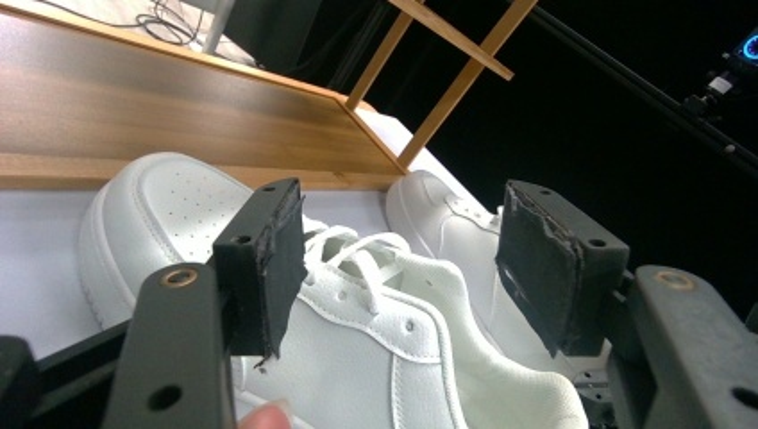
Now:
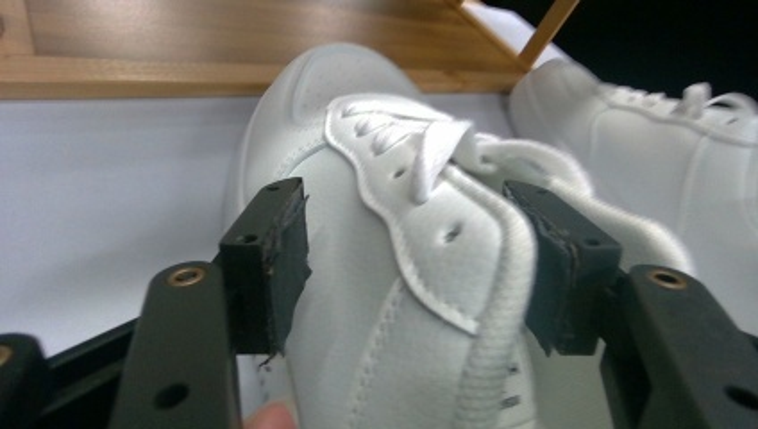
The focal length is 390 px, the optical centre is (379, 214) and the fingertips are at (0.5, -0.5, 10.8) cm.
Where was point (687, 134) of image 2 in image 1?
[497, 241]
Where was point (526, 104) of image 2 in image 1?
[397, 204]
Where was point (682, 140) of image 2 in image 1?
[494, 246]
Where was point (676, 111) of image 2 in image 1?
[491, 223]
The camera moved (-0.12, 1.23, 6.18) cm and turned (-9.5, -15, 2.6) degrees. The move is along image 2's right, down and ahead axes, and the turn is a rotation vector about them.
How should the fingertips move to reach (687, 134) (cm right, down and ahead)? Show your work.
Same point in image 1: (497, 241)
Lens distortion: small
Corrected for the turn = (497, 241) rotated by (9.5, 15, -2.6) degrees = (622, 166)
Shift in x = 622 - 687 = -65 px
Pixels from centre = 622 - 379 = 243 px
Depth = (focal length * move right - pixels from centre * move ahead) / shift = (390 * (-0.12) - 243 * 6.18) / (-65) = (-46.8 - 1501.74) / (-65) = -1548.54 / (-65) = 23.8 cm
Right of the camera ≈ 19.1 cm
Down from the camera ≈ -4.9 cm
Offset = (right, down, depth) - fingertips = (19.1, -4.9, 23.8) - (0.5, -0.5, 10.8) = (18.6, -4.4, 13.0) cm
Between the fingers? no
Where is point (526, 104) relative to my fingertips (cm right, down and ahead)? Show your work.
Same point in image 1: (397, 204)
Lens distortion: small
Corrected for the turn = (397, 204) rotated by (9.5, 15, -2.6) degrees = (503, 133)
Shift in y = 133 - 104 = 29 px
Pixels from centre = 133 - 214 = -81 px
Depth = (focal length * move down - pixels from centre * move ahead) / shift = (390 * 1.23 - (-81) * 6.18) / 29 = (479.7 - (-500.58)) / 29 = 980.28 / 29 = 33.8 cm
Right of the camera ≈ 12.9 cm
Down from the camera ≈ -9.6 cm
Offset = (right, down, depth) - fingertips = (12.9, -9.6, 33.8) - (0.5, -0.5, 10.8) = (12.4, -9.1, 23.0) cm
Between the fingers? no
